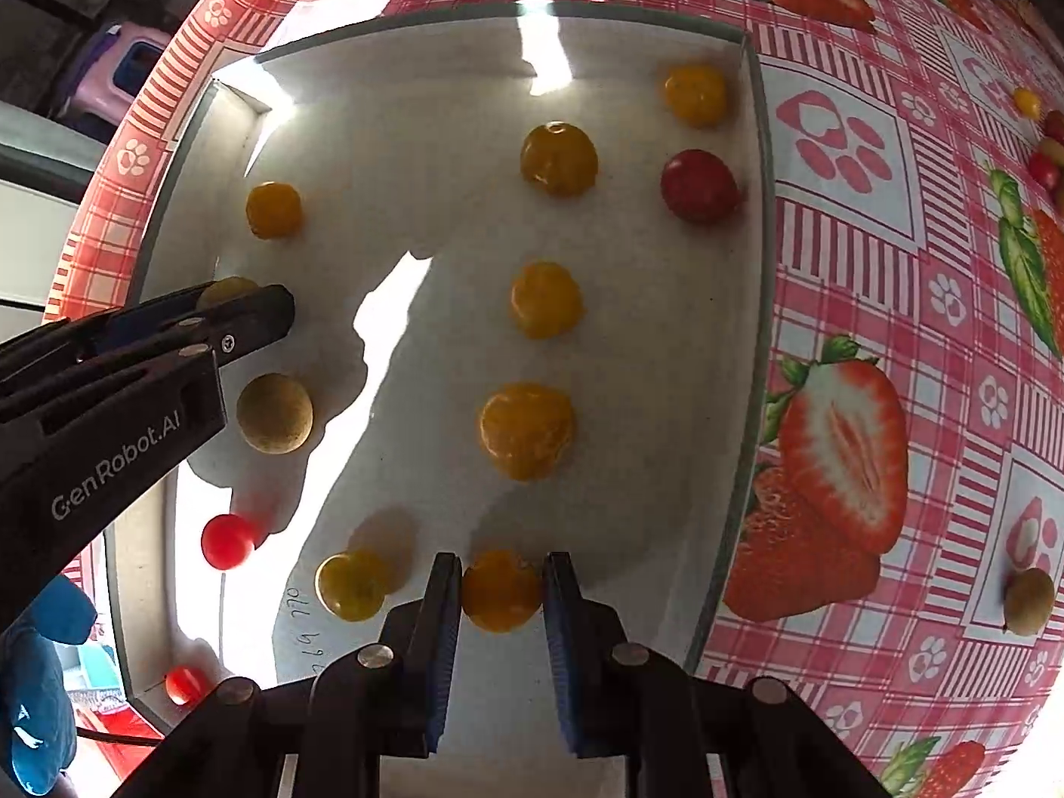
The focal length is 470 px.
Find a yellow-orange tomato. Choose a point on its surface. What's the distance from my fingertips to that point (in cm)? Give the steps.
Where the fingertips would meet: pixel (503, 579), depth ~ 12.9 cm
Yellow-orange tomato: pixel (525, 424), depth ~ 10.9 cm
Ahead = object depth - fingertip depth = 10.9 - 12.9 = -2.0 cm
Right of the fingertips ~ 0.5 cm
Down from the fingertips ~ -4.3 cm
Distance = sqrt(ahead**2 + right**2 + down**2) = sqrt((-2.0)**2 + 0.5**2 + (-4.3)**2) = 4.8 cm
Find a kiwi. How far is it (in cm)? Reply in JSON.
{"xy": [273, 408], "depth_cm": 12.7}
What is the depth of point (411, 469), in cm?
13.6
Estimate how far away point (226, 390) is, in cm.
15.5
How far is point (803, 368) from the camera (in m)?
0.112
